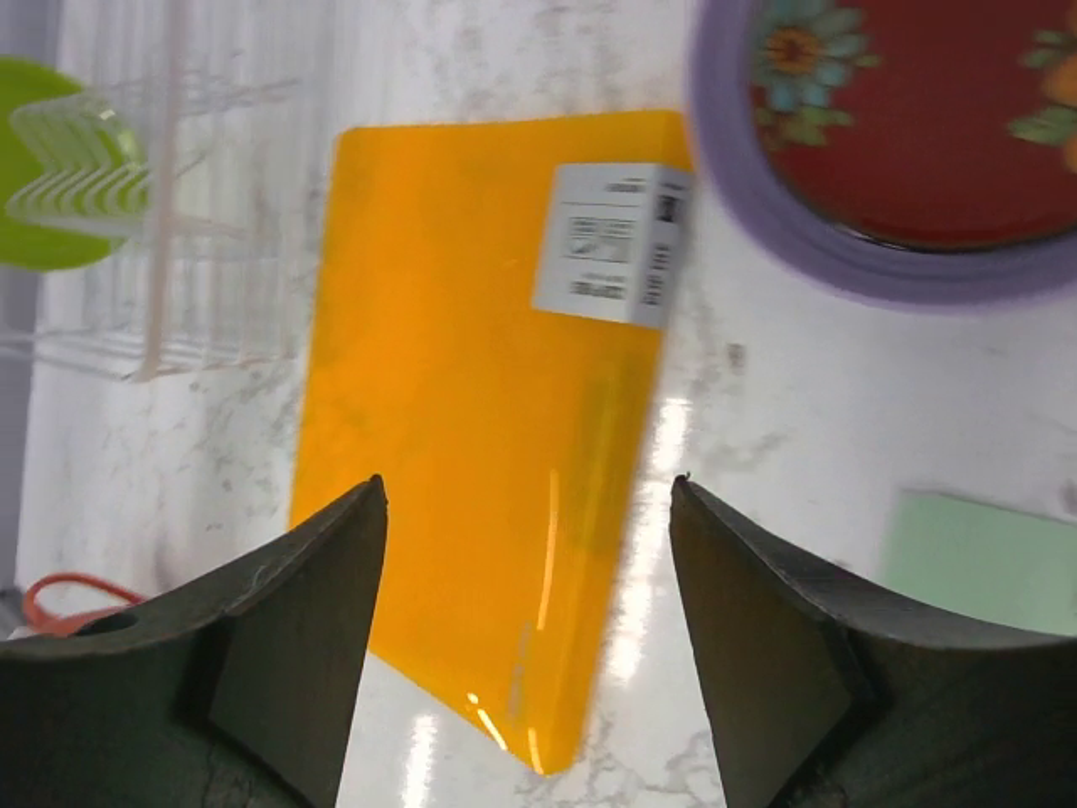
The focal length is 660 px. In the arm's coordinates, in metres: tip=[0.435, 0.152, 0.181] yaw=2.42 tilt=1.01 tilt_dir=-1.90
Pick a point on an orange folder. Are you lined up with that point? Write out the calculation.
Orange folder: pixel (488, 371)
Where the gripper would land if it went straight down: (728, 461)
Gap right in the picture ≈ -0.124 m
Gap up in the picture ≈ 0.045 m
Picture right, in the arm's axes = (cos(yaw), sin(yaw)) = (cos(2.42), sin(2.42)) = (-0.751, 0.661)
Picture up, in the arm's axes = (-sin(yaw), cos(yaw)) = (-0.661, -0.751)
Move = gap right × picture right + gap up × picture up = -0.124 × (-0.751, 0.661) + 0.045 × (-0.661, -0.751) = (0.063, -0.116) m
New position = tip + move = (0.435, 0.152) + (0.063, -0.116) = (0.498, 0.036) m
Length of the move = √(0.063² + (-0.116)²) = 0.132 m
Lined up (within 0.02 m)? 0.132 ≥ 0.02, so no
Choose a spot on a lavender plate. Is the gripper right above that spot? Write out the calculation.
Lavender plate: pixel (732, 160)
Where the gripper would land if it went straight down: (728, 461)
Gap right in the picture ≈ 0.012 m
Gap up in the picture ≈ 0.123 m
Picture right, in the arm's axes = (cos(yaw), sin(yaw)) = (cos(2.42), sin(2.42)) = (-0.751, 0.661)
Picture up, in the arm's axes = (-sin(yaw), cos(yaw)) = (-0.661, -0.751)
Move = gap right × picture right + gap up × picture up = 0.012 × (-0.751, 0.661) + 0.123 × (-0.661, -0.751) = (-0.090, -0.084) m
New position = tip + move = (0.435, 0.152) + (-0.090, -0.084) = (0.345, 0.068) m
Length of the move = √((-0.090)² + (-0.084)²) = 0.123 m
Lined up (within 0.02 m)? 0.123 ≥ 0.02, so no
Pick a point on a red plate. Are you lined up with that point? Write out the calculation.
Red plate: pixel (917, 118)
Where the gripper would land if it went straight down: (728, 461)
Gap right in the picture ≈ 0.078 m
Gap up in the picture ≈ 0.127 m
Picture right, in the arm's axes = (cos(yaw), sin(yaw)) = (cos(2.42), sin(2.42)) = (-0.751, 0.661)
Picture up, in the arm's axes = (-sin(yaw), cos(yaw)) = (-0.661, -0.751)
Move = gap right × picture right + gap up × picture up = 0.078 × (-0.751, 0.661) + 0.127 × (-0.661, -0.751) = (-0.143, -0.044) m
New position = tip + move = (0.435, 0.152) + (-0.143, -0.044) = (0.292, 0.108) m
Length of the move = √((-0.143)² + (-0.044)²) = 0.150 m
Lined up (within 0.02 m)? 0.150 ≥ 0.02, so no
